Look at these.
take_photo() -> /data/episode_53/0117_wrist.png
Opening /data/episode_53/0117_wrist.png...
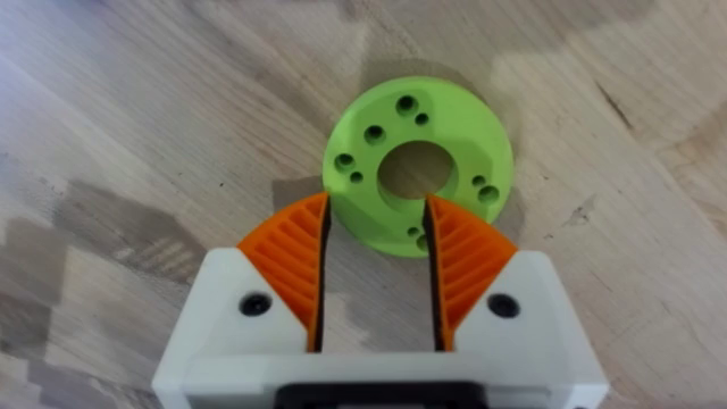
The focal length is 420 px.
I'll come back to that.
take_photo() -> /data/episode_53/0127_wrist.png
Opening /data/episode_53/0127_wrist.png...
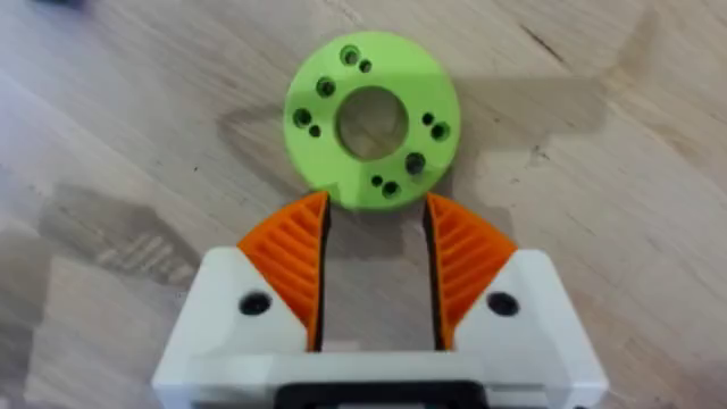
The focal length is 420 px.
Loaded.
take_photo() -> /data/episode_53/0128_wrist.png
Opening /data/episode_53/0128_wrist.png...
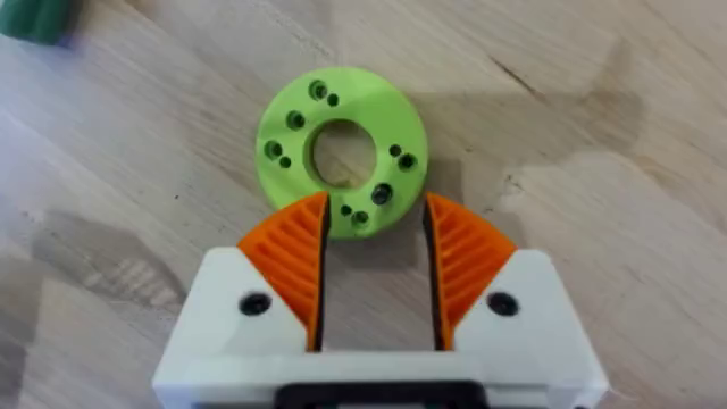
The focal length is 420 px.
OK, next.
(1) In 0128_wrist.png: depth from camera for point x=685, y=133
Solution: 8.6 in
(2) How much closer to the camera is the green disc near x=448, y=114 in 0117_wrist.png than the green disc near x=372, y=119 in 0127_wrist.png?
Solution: 1.7 in
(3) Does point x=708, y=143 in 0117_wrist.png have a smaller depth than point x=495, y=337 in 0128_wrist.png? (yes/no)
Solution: No
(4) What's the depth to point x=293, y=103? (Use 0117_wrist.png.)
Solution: 7.8 in
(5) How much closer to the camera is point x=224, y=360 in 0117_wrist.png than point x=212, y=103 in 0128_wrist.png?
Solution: 4.5 in
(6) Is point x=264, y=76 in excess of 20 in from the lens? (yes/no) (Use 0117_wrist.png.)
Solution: No
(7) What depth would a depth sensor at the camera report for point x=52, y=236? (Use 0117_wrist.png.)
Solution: 9.2 in
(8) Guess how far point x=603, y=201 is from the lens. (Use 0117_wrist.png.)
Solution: 8.5 in
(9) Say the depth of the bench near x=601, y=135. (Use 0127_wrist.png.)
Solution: 8.9 in
